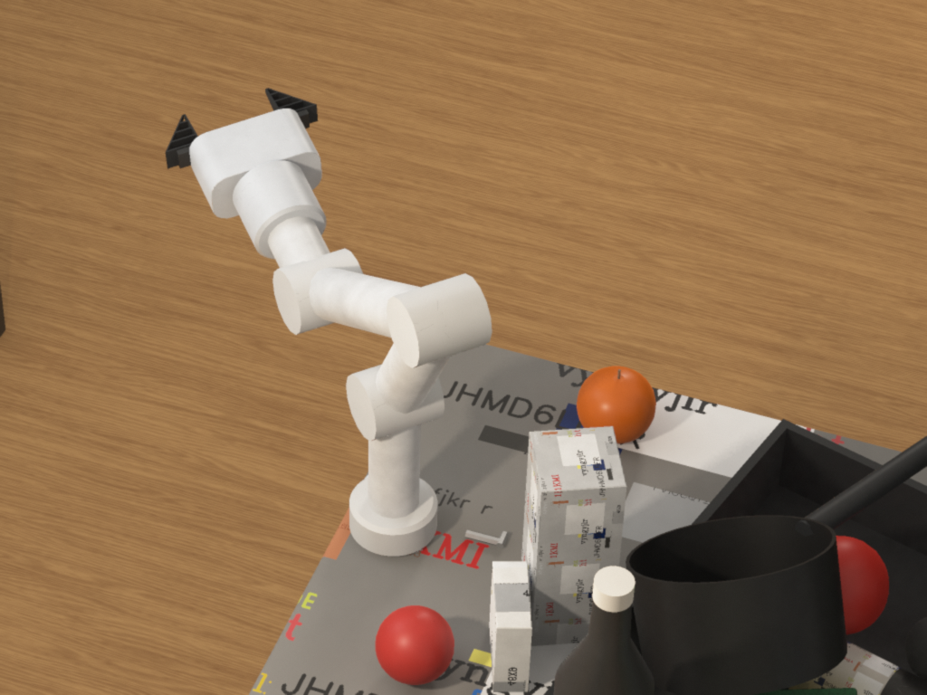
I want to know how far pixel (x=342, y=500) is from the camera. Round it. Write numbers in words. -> three hundred fifty-one centimetres
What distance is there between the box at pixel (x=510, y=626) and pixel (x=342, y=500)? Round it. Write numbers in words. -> one hundred twenty-five centimetres
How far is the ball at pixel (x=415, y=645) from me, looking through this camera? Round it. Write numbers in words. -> two hundred thirty centimetres
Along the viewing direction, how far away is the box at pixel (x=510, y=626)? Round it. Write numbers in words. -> two hundred twenty-eight centimetres
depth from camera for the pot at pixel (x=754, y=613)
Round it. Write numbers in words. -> two hundred fifteen centimetres
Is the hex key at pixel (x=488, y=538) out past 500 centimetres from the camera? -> no
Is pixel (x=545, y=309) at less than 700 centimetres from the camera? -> yes
